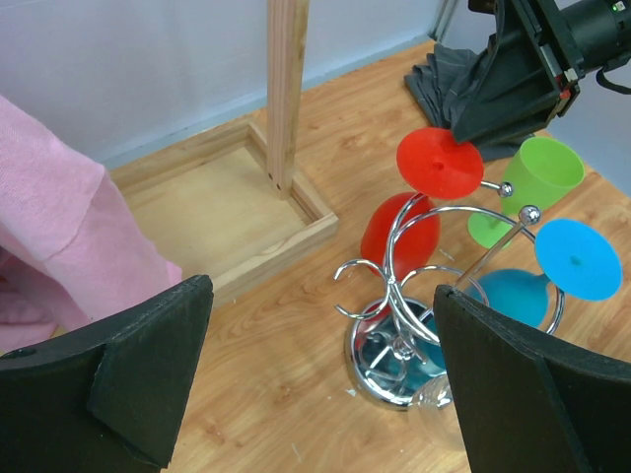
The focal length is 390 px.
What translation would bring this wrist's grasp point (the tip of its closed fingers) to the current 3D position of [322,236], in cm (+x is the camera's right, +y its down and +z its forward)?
(0.3, -2.3, 40.1)

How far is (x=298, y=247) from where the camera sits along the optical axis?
52.3 cm

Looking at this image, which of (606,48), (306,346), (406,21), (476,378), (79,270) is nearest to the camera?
(476,378)

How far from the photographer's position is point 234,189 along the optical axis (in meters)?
0.60

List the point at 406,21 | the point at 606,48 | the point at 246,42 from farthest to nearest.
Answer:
the point at 406,21 → the point at 246,42 → the point at 606,48

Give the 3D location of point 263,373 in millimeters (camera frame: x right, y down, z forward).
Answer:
(-72, 166, 476)

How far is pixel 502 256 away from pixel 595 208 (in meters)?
0.23

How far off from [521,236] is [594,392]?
0.63 m

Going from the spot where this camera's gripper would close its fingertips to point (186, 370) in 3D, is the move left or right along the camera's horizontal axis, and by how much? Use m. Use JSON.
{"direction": "left", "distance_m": 0.044}

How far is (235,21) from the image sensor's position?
1.892 ft

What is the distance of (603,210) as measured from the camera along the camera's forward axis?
66.9cm

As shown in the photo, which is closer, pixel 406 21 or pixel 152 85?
pixel 152 85

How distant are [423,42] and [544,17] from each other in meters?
0.66

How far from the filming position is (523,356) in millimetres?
82

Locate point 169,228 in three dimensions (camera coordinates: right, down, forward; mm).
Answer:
(-220, -17, 554)

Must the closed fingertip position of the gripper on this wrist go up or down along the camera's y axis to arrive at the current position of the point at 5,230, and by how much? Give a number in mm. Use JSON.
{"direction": "up", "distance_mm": 23}

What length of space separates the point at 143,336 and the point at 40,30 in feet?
1.68

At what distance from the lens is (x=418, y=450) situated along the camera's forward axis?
1.480 ft

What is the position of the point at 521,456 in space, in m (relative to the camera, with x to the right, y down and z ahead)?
(0.043, 0.047, 0.083)

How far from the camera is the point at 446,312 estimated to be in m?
0.13

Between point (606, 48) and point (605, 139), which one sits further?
point (605, 139)

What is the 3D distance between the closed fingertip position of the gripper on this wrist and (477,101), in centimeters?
24.9

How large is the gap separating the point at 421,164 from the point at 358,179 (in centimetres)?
32.2

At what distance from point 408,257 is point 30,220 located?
1.079 ft

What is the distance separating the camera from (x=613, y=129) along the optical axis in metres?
0.71

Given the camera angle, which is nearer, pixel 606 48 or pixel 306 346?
pixel 606 48

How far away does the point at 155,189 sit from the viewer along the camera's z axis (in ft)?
1.91
